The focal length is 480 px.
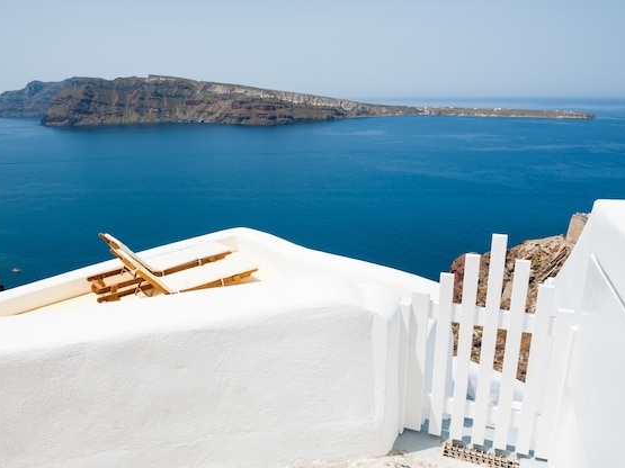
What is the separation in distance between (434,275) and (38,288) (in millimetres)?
30132

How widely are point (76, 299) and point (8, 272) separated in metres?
35.1

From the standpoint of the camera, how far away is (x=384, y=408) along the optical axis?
2.91m

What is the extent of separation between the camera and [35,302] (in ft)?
15.3

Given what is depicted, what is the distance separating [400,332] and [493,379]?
6.32 feet

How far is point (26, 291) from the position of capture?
4.60 meters

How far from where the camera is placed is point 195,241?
20.6 feet

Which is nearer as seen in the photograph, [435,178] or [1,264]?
[1,264]

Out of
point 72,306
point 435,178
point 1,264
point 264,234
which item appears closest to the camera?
point 72,306

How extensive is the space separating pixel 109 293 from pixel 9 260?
38.1 metres

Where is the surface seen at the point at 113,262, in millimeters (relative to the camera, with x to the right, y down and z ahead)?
(-2365, 341, 5609)

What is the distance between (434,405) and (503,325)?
75 centimetres

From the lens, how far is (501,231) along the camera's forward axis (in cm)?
4050

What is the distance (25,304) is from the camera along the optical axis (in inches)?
181

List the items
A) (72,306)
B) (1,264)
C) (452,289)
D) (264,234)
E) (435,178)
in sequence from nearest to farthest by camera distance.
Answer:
(452,289)
(72,306)
(264,234)
(1,264)
(435,178)

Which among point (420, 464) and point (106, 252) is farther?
point (106, 252)

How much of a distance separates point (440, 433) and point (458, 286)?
1729 centimetres

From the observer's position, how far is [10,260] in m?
36.5

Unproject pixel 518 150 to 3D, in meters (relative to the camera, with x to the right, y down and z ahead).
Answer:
(32.43, -13.20, 75.39)

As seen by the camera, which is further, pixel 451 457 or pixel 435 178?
pixel 435 178

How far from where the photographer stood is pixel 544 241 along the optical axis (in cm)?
1652

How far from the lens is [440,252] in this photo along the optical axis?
36751 millimetres

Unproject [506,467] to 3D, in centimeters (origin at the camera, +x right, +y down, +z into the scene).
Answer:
(120, 145, 297)
